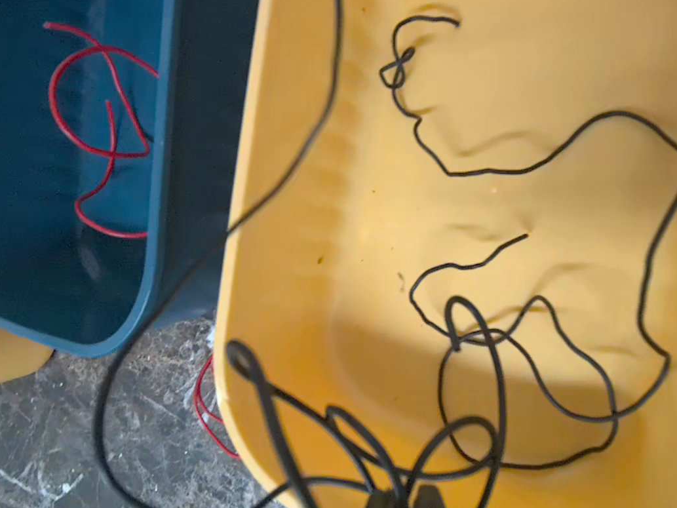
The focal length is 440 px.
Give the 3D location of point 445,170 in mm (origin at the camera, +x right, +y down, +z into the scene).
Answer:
(46, -33, 182)

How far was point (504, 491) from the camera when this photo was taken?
0.536ft

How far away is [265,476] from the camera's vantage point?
0.17m

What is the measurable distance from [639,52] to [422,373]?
0.492ft

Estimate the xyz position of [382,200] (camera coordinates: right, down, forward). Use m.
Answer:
(0.022, -0.024, 0.208)

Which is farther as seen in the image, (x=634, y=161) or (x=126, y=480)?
(x=126, y=480)

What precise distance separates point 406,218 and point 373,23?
8.4 cm

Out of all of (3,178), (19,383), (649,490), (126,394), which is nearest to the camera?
(649,490)

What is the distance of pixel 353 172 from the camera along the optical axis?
0.692 feet

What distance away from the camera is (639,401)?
141mm

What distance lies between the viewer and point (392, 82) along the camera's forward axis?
20.4 centimetres

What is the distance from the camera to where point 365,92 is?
0.674 ft

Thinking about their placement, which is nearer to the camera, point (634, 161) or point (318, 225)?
point (634, 161)

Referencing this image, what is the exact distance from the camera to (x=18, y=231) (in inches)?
11.75

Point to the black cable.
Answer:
[457, 342]

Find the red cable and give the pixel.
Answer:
[113,151]

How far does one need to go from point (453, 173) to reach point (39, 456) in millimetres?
374

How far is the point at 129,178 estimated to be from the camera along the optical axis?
1.000ft

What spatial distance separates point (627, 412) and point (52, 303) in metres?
0.30
